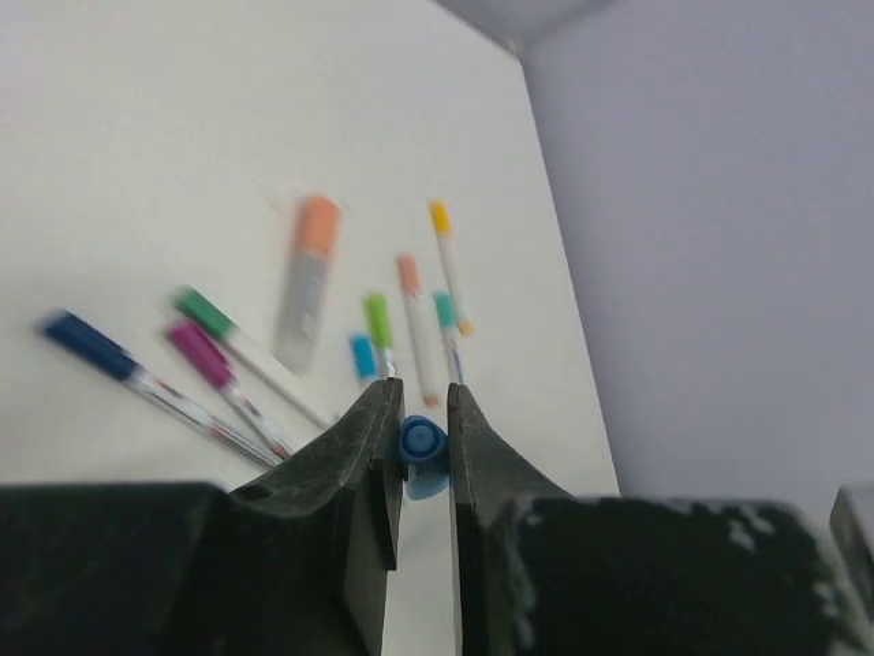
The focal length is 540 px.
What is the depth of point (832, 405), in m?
0.65
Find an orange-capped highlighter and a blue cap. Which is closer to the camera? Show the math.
Orange-capped highlighter: pixel (320, 219), depth: about 34.5 cm
Blue cap: pixel (68, 328), depth: about 21.9 cm
Comparison: 21.9 < 34.5
Closer: blue cap
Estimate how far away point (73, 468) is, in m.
0.22
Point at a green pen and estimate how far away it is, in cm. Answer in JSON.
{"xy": [374, 304], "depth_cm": 38.8}
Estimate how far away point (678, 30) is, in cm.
69.0
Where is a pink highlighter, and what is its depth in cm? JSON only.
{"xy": [189, 338], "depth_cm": 26.2}
